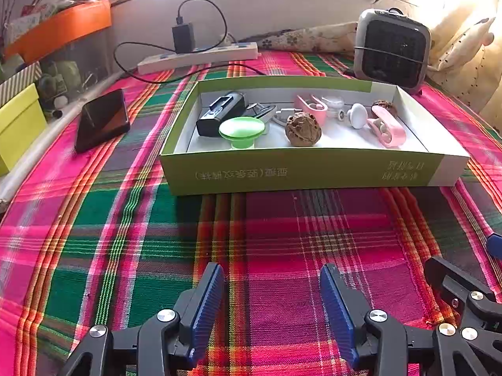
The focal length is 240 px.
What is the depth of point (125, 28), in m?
0.401
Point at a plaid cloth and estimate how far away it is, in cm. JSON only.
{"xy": [95, 241], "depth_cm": 13.8}
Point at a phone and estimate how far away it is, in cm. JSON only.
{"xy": [104, 119], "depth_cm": 24.2}
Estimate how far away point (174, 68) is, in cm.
40.3
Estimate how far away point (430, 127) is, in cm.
19.9
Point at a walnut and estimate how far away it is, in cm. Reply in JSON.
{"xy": [303, 129], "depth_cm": 18.5}
